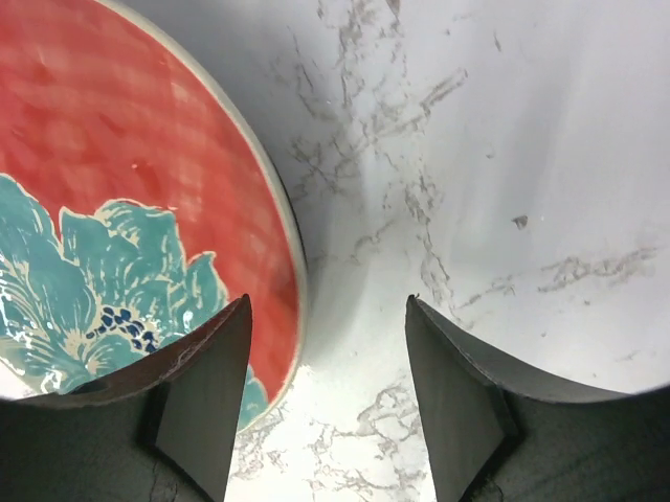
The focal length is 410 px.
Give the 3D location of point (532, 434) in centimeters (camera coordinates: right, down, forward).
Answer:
(2.7, 2.5, 5.6)

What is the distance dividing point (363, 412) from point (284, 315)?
76 mm

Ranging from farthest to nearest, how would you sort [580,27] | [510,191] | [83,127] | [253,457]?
1. [253,457]
2. [83,127]
3. [510,191]
4. [580,27]

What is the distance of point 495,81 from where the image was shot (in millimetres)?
140

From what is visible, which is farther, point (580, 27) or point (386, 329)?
point (386, 329)

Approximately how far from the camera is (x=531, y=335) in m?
0.168

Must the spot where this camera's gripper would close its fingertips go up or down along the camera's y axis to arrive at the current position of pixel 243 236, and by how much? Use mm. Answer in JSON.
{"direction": "up", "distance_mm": 27}

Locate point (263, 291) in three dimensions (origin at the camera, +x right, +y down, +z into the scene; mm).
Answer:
(-30, 17, 177)

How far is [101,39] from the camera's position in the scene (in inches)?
5.89

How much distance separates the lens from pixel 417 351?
128mm

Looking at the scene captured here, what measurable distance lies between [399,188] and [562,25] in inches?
2.94

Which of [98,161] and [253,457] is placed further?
[253,457]

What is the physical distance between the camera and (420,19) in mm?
140

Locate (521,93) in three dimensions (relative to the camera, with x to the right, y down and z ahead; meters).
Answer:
(0.065, -0.054, 0.139)

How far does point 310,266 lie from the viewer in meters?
0.190

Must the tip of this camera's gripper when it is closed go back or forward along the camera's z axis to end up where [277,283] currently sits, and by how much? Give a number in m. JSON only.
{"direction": "forward", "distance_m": 0.023}

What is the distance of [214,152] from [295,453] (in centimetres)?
17.7

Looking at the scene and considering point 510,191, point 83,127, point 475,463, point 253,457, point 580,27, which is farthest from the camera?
point 253,457

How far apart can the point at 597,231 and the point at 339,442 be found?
0.540 feet

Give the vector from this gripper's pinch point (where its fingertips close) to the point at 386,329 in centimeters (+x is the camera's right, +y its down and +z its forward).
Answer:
(2.7, 1.5, 4.0)

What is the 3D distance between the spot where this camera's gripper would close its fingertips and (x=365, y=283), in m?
0.039

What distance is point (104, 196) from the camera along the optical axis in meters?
0.187

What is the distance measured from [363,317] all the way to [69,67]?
0.160 metres

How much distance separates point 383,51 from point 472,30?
3.1 cm

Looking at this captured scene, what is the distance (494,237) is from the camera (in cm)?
15.9

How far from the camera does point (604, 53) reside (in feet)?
0.421

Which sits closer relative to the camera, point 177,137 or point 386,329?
point 177,137
